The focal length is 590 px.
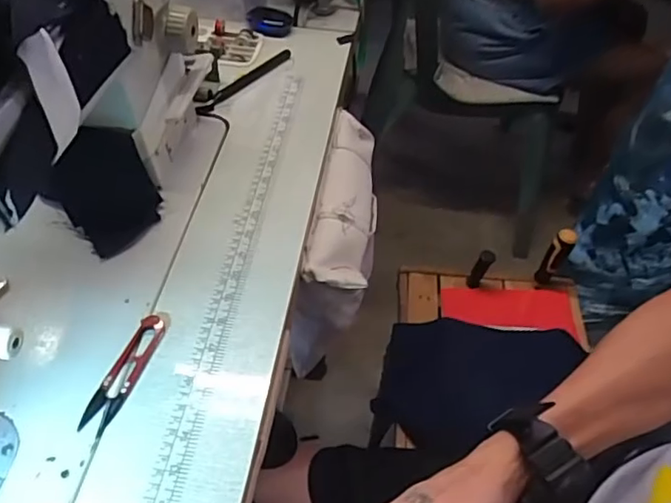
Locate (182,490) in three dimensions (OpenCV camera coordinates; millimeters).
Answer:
(-107, 168, 411)

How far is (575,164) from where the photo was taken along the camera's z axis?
1769mm

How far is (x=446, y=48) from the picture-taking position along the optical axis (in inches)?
49.88

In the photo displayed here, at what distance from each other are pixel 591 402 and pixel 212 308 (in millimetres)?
308

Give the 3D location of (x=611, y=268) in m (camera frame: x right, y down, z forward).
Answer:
(0.518, 0.033, 1.100)

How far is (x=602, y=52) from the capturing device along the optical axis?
1.318 meters

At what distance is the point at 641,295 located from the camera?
1.095m

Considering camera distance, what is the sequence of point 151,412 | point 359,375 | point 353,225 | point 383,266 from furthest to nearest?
point 383,266 → point 359,375 → point 353,225 → point 151,412

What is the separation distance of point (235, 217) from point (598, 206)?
798mm

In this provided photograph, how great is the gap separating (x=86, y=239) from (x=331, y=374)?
2.722 feet

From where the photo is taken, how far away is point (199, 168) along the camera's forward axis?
622 millimetres

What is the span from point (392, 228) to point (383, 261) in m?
0.108

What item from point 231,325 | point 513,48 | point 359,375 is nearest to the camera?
point 231,325

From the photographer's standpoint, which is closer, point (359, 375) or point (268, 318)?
point (268, 318)

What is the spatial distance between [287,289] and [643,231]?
0.776 m

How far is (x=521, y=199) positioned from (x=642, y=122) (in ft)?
2.091

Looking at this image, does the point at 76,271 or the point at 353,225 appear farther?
the point at 353,225

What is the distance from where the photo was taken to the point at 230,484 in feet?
1.362

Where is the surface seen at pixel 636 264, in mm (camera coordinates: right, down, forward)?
(548, 24, 1066)

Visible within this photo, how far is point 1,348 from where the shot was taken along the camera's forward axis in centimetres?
34.0

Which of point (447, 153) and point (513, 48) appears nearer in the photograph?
point (513, 48)

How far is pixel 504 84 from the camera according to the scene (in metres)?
1.235

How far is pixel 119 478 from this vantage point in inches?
16.37
